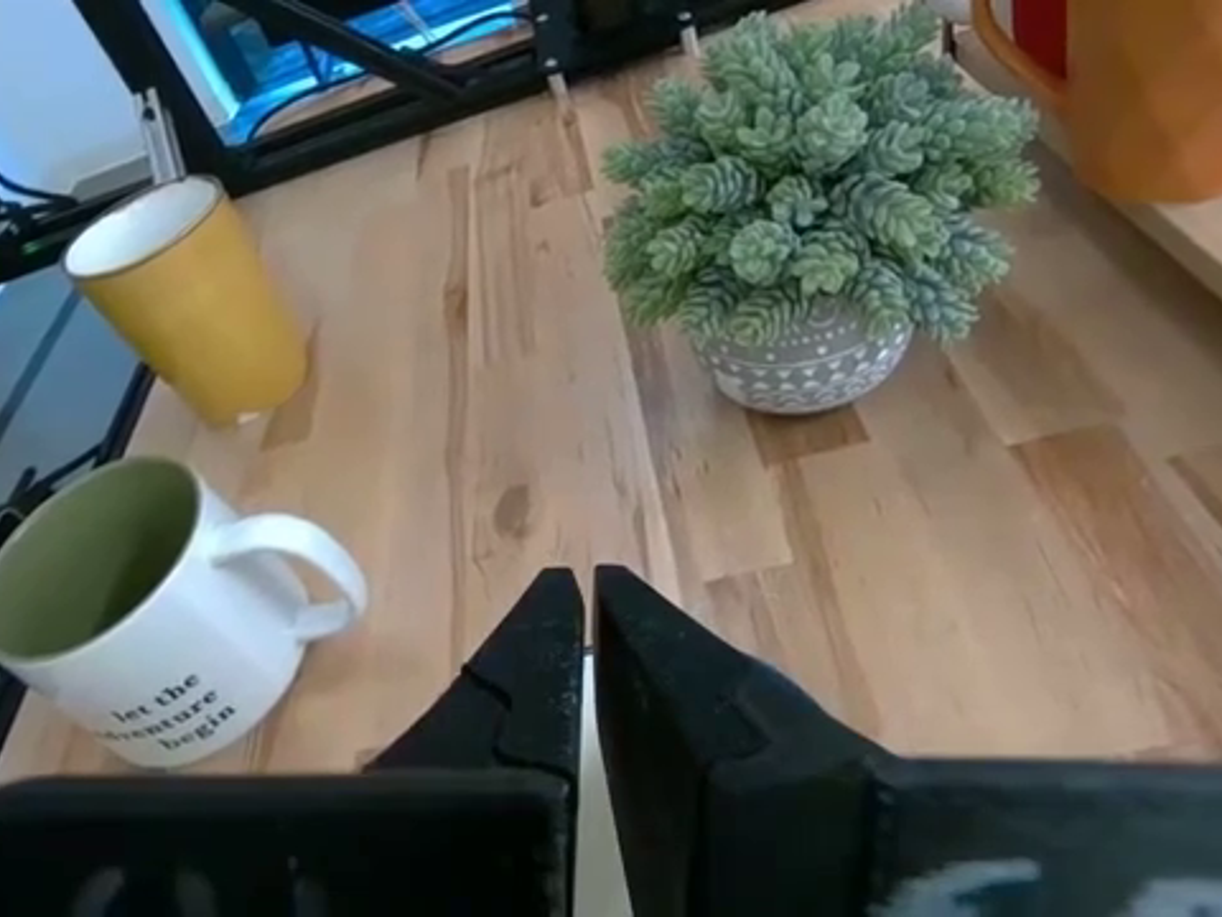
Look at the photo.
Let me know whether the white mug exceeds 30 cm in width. no
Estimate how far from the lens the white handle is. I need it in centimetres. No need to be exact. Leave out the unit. 29
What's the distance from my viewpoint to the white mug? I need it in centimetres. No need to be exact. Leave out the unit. 28
